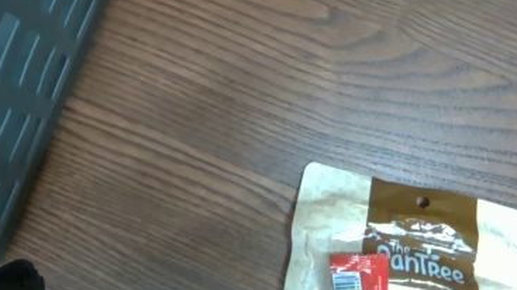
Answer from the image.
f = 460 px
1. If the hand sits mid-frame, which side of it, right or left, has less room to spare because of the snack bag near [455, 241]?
right
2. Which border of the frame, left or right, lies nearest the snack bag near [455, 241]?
right
